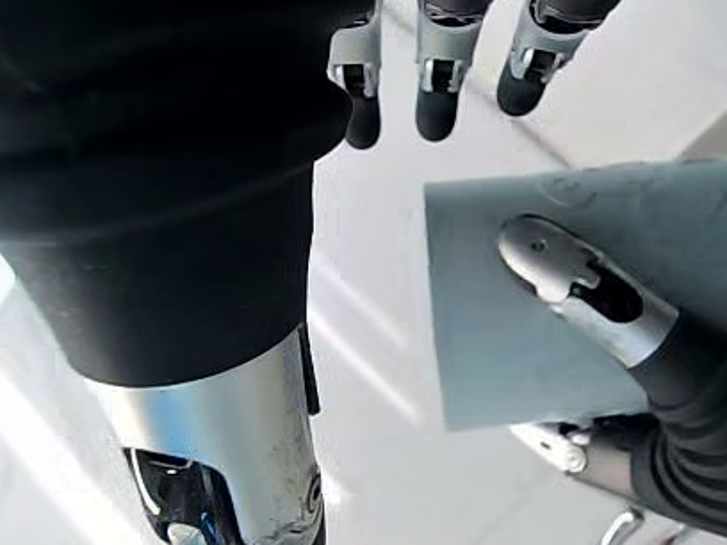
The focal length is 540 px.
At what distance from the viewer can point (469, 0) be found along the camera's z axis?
5.06 inches

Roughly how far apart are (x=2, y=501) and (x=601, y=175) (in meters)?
0.861

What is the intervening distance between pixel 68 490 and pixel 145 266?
0.814 metres

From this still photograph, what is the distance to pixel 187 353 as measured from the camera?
62 millimetres

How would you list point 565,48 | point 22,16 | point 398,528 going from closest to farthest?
1. point 22,16
2. point 565,48
3. point 398,528

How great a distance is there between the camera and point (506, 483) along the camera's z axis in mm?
650

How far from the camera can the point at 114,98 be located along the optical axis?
46 mm

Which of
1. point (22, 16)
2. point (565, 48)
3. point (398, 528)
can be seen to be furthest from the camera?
point (398, 528)

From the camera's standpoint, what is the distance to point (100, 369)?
64mm

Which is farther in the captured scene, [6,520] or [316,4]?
[6,520]

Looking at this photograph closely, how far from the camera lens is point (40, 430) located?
74.3 centimetres

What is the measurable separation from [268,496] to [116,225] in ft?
0.144

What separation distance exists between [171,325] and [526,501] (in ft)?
2.217

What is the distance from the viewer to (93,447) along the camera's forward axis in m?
0.729

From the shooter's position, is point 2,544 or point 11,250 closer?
point 11,250

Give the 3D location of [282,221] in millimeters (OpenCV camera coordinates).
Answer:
(-9, -6, 60)

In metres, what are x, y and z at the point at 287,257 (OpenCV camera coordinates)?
(-0.009, -0.002, 0.064)

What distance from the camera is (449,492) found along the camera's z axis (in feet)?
2.167

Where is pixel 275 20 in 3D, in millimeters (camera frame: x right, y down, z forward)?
(-9, -24, 52)

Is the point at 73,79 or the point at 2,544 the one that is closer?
the point at 73,79

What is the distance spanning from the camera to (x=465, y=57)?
162 millimetres

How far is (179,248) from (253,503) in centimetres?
3.9
